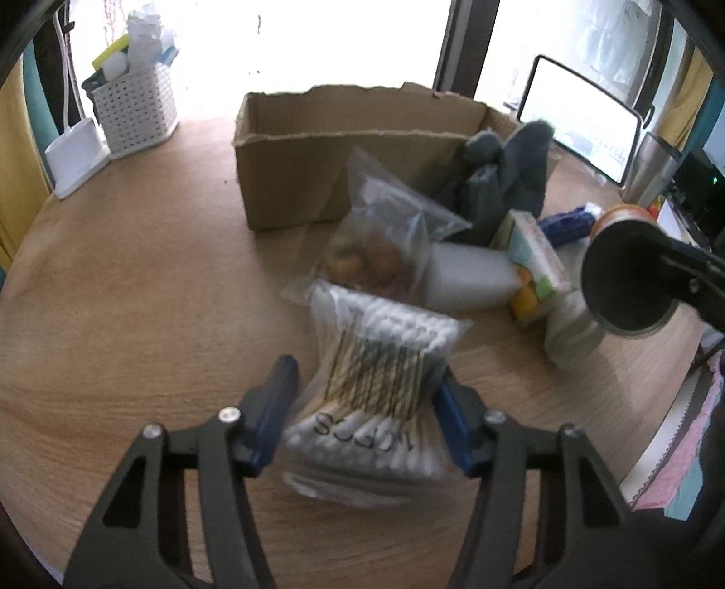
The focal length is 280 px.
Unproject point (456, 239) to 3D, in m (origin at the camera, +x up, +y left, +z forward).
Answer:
(0.035, -0.062, 0.170)

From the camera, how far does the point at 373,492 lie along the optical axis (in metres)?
0.099

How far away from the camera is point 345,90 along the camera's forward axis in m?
0.202

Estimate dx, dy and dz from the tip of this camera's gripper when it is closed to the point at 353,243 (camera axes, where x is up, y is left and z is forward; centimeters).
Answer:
(5.9, 0.3, 0.6)

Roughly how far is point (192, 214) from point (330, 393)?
0.175 meters

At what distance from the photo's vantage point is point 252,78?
1.159ft

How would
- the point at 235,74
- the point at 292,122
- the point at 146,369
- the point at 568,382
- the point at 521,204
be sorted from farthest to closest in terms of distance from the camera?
the point at 235,74
the point at 292,122
the point at 521,204
the point at 568,382
the point at 146,369

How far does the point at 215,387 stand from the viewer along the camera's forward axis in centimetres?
12.0

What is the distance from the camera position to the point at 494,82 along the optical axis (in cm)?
42.8

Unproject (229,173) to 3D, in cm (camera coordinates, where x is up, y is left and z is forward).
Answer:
(10.7, 11.7, 21.3)

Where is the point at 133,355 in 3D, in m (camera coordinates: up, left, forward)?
(-0.036, 0.131, 0.119)

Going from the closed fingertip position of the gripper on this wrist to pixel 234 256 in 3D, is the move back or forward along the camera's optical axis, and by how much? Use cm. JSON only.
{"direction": "forward", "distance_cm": 3.3}

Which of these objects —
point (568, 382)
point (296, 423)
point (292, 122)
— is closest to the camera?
point (296, 423)

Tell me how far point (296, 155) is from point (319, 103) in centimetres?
12.0

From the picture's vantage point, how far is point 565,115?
315 millimetres

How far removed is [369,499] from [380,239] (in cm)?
12.4

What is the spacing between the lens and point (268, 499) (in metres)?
0.094

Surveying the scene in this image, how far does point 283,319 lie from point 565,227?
19.5 cm

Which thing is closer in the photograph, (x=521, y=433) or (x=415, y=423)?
(x=521, y=433)

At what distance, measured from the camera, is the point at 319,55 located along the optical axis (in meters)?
0.353

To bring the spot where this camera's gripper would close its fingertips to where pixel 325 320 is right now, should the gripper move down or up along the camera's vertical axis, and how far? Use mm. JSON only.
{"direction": "up", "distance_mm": 24}

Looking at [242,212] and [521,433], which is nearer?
[521,433]

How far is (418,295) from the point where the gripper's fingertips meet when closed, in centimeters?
5.3

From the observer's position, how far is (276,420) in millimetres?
82

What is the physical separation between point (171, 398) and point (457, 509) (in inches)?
6.01

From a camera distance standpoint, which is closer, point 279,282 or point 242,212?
point 279,282

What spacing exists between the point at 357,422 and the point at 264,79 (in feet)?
1.737
